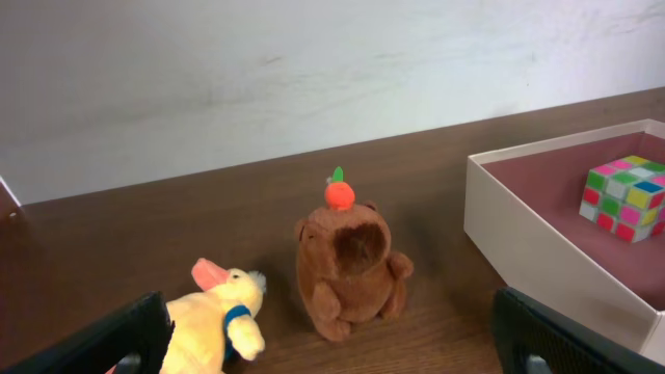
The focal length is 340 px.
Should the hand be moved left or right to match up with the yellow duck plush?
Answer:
Left, judging by the image.
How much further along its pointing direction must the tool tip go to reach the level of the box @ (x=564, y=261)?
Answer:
4.3 in ahead.
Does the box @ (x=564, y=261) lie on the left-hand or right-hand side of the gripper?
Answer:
From what I can see, right.
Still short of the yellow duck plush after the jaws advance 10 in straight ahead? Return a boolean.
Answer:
False
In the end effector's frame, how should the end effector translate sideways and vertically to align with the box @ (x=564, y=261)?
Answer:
It's 6.1 in right and 2.8 in down.
